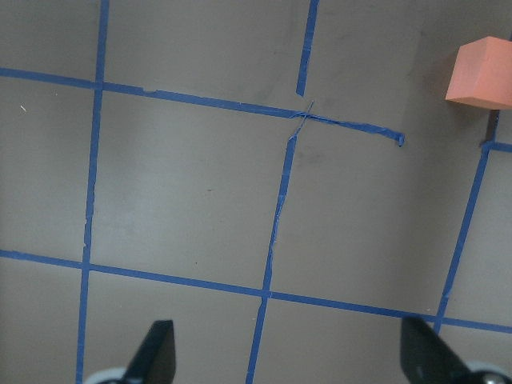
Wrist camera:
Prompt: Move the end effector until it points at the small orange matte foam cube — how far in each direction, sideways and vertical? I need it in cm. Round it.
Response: right: 22 cm and up: 15 cm

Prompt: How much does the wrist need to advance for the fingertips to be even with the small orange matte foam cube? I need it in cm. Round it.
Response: about 25 cm

